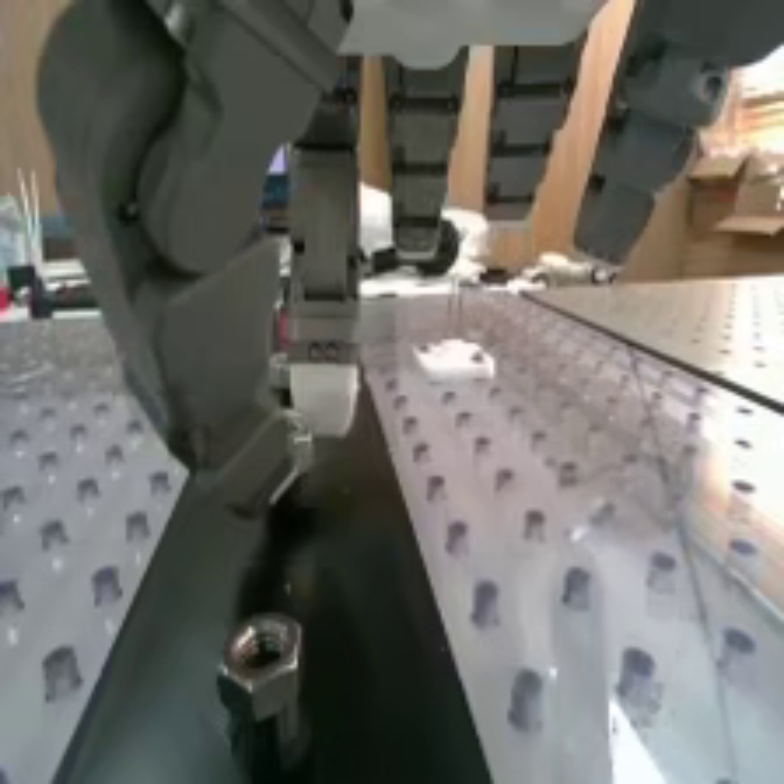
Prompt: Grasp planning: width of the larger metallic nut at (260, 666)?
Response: around 1.2 cm

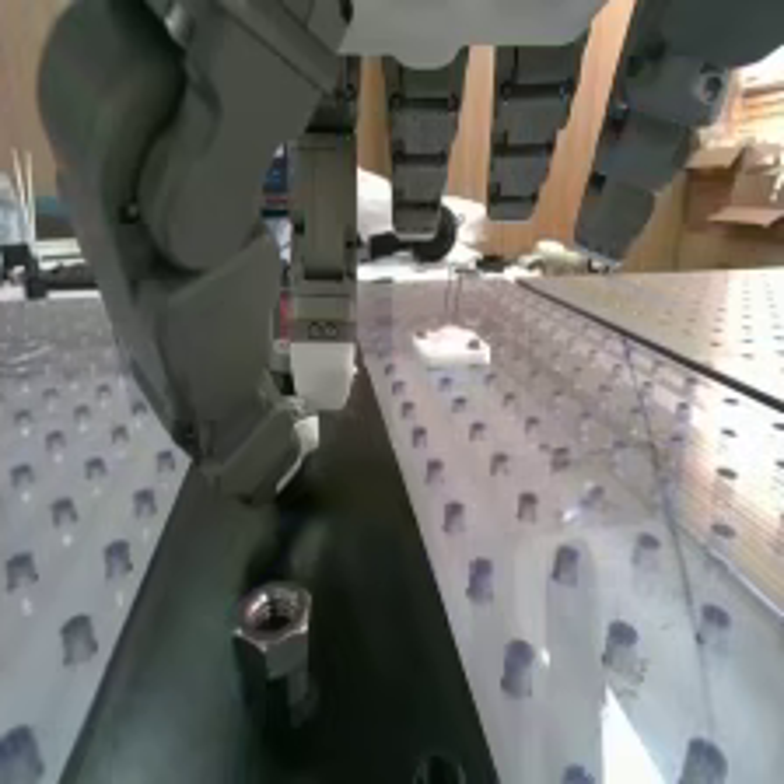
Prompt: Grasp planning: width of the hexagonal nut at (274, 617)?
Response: around 1.2 cm

